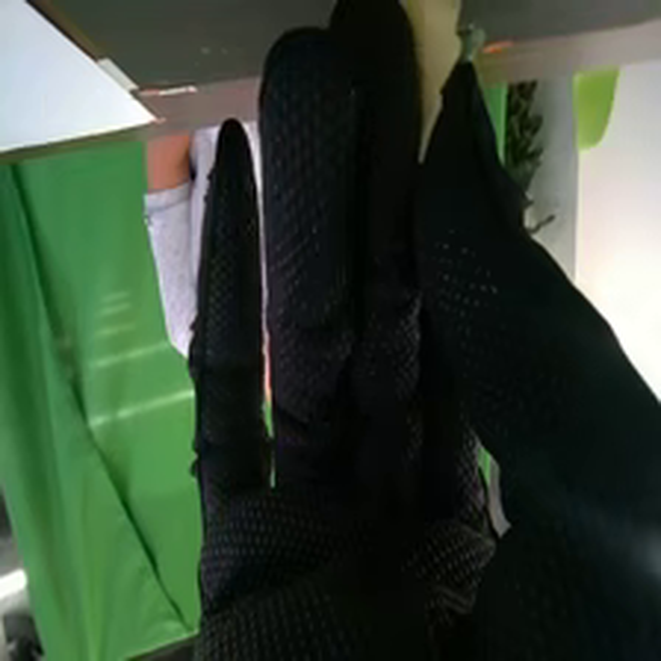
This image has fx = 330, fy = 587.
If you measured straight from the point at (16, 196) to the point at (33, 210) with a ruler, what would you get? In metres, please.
Straight line: 0.037 m.
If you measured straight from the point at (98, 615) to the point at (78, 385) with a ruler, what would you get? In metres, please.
Straight line: 0.490 m.
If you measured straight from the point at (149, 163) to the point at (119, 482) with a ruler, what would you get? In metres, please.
Straight line: 0.654 m.
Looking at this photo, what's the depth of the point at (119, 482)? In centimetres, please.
I'd say 103.1 cm.
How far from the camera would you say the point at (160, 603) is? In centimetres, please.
About 121.4 cm.
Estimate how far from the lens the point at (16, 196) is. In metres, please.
The camera is 0.811 m from the point at (16, 196).
